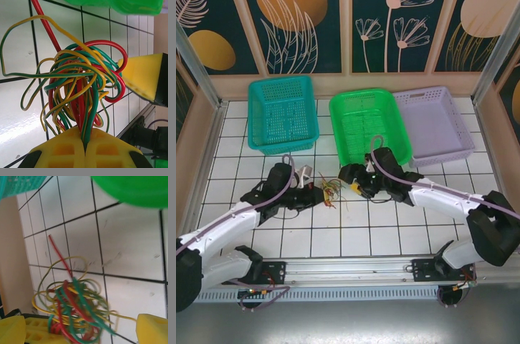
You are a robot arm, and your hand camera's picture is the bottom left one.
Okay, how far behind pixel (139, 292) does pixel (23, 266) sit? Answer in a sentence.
My estimate is 436 mm.
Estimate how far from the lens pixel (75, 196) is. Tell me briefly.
Roughly 281 mm from the viewpoint.
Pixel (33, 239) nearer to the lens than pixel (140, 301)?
no
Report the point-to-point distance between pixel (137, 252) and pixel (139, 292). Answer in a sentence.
They're about 53 mm apart.
